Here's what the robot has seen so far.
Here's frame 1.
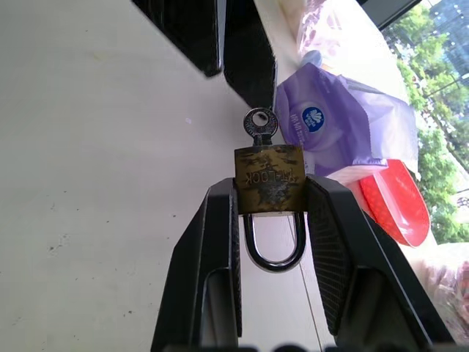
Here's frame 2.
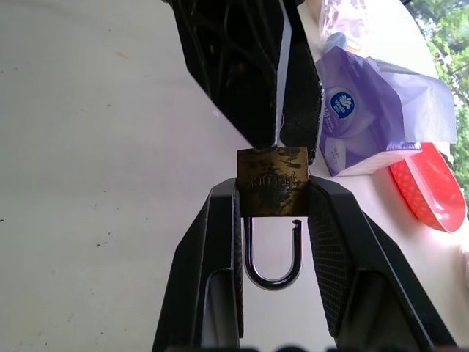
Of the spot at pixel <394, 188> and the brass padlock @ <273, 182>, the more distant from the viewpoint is the spot at pixel <394, 188>.
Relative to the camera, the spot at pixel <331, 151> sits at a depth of 28.9 cm.
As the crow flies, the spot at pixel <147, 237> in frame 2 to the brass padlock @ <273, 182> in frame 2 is 10.9 cm.
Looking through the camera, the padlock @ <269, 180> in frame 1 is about 9.6 cm away.
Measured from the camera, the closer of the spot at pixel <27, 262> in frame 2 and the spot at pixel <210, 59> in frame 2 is the spot at pixel <210, 59> in frame 2.
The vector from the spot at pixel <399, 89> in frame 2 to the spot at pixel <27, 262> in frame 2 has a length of 29.7 cm.
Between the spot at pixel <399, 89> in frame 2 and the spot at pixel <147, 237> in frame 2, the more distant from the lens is the spot at pixel <399, 89> in frame 2.
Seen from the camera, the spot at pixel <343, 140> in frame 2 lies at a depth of 27.7 cm.
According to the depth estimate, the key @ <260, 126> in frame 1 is 11.0 cm from the camera.
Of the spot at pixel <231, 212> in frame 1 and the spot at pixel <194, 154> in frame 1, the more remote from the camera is the spot at pixel <194, 154> in frame 1.
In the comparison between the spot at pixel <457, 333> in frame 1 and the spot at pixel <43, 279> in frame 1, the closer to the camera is the spot at pixel <43, 279> in frame 1.
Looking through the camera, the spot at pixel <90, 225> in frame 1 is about 16.9 cm away.
